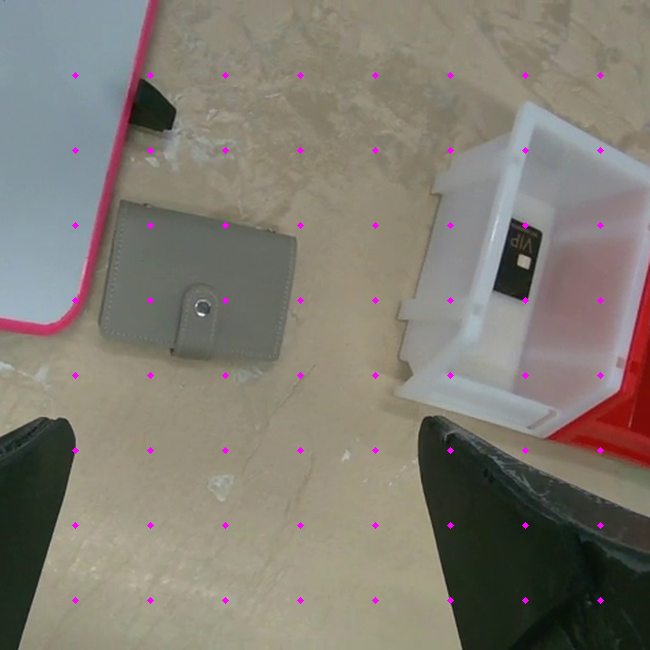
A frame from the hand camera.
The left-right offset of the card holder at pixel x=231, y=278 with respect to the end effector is 1.5 cm left.
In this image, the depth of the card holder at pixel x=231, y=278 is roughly 33.4 cm.
